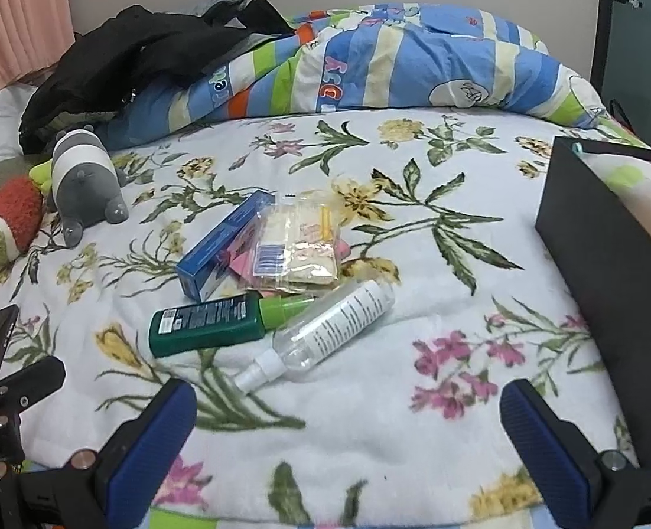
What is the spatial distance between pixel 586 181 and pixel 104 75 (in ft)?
2.614

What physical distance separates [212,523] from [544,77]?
831 millimetres

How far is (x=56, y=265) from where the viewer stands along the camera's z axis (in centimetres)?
41.5

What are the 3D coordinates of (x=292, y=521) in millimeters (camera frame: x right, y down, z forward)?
(-23, 154, 178)

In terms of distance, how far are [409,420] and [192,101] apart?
737mm

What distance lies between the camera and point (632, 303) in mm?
191

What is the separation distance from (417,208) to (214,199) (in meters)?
0.280

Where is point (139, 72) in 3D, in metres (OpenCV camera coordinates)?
(-0.385, -0.393, 0.596)

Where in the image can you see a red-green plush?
(8, 218)

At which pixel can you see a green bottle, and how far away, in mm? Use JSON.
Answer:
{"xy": [207, 323], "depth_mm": 290}

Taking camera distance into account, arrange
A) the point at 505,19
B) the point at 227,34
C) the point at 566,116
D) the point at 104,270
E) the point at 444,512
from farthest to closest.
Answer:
the point at 505,19 > the point at 227,34 > the point at 566,116 > the point at 104,270 > the point at 444,512

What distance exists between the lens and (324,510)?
0.601 ft

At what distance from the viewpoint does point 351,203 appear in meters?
0.434

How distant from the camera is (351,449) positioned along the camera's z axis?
0.700ft

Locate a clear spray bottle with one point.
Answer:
[325,329]

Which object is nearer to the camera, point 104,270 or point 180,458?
point 180,458

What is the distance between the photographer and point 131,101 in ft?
2.083

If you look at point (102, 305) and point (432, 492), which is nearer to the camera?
point (432, 492)

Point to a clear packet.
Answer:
[296,245]

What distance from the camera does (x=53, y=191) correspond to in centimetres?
46.8

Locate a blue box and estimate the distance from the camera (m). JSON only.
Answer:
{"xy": [225, 243], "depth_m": 0.347}

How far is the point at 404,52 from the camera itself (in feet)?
1.994

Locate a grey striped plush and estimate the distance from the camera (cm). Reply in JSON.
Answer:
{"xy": [83, 176], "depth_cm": 44.9}
